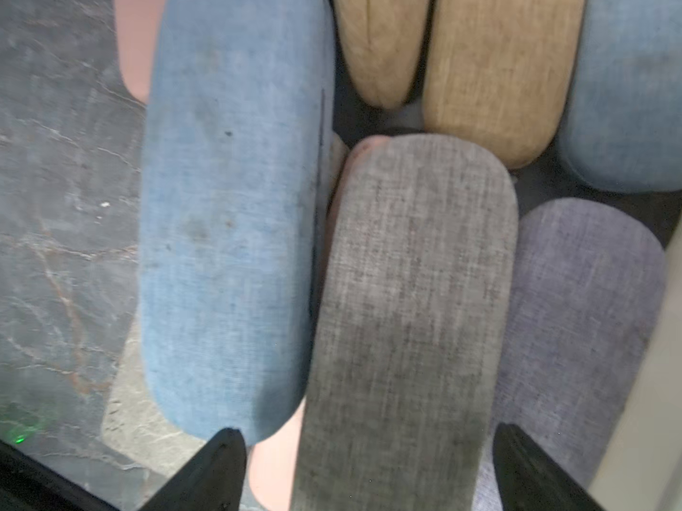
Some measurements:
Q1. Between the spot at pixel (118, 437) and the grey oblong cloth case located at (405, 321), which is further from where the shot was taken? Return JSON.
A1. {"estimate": "spot at pixel (118, 437)"}

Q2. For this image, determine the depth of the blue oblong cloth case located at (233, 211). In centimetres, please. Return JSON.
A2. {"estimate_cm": 10.4}

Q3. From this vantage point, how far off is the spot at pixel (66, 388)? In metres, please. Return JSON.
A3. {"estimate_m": 0.201}

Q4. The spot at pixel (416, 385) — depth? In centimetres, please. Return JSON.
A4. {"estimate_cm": 9.3}

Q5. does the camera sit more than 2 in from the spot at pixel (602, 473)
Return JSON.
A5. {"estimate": true}

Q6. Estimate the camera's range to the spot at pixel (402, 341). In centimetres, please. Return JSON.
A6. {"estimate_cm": 9.4}

